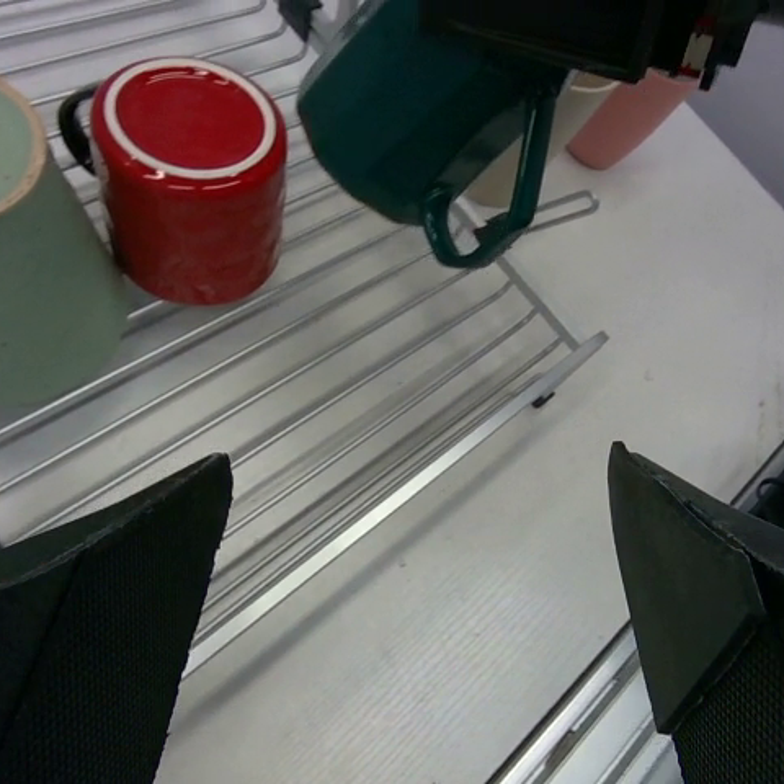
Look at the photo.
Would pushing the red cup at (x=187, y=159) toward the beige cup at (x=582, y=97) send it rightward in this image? yes
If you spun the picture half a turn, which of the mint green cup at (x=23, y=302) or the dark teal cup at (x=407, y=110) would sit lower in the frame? the dark teal cup
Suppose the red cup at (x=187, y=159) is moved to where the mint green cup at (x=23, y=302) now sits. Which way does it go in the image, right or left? left
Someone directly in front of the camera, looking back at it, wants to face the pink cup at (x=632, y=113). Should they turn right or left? left
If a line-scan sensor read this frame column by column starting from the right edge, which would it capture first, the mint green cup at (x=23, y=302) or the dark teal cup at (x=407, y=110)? the dark teal cup
